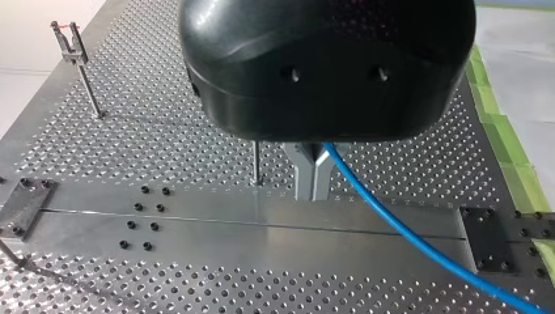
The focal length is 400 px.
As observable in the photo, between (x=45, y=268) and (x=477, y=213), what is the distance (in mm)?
570

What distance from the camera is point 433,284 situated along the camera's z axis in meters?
0.487

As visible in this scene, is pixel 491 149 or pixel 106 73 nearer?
pixel 491 149

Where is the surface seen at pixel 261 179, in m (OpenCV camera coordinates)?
(-0.031, 0.016, 0.594)

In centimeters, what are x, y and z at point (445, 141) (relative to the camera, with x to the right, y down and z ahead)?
(27.0, -4.5, 65.8)

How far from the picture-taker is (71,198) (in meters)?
0.561

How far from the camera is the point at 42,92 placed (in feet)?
2.345

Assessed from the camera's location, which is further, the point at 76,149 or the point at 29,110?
the point at 29,110

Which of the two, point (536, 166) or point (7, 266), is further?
point (536, 166)

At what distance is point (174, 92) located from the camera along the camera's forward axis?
0.727m

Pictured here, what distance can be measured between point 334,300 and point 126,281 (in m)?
0.250

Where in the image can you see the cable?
(405,229)

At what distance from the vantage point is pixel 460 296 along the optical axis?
0.479 meters

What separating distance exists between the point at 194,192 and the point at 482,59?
25.70 inches

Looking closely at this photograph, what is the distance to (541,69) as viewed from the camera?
808 millimetres

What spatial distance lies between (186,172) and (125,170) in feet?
0.301

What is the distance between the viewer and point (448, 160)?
0.630m

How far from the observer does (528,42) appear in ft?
2.884
